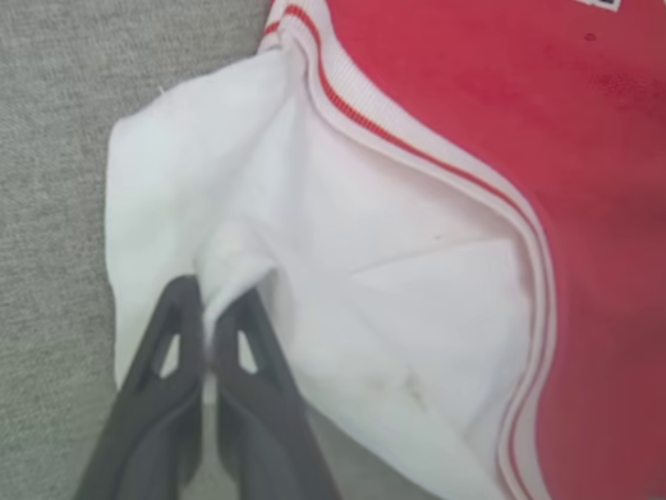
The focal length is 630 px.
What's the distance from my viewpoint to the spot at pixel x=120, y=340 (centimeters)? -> About 13.2 centimeters.
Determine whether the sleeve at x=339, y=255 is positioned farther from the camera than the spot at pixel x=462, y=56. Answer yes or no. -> No
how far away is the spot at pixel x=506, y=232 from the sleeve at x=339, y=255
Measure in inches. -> Somewhere around 1.9 inches.
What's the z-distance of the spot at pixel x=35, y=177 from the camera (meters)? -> About 0.133 meters from the camera.
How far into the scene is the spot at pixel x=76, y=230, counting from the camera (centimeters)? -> That's 13.4 centimeters.
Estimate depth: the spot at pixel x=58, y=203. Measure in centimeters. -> It's about 13.4 centimeters away.
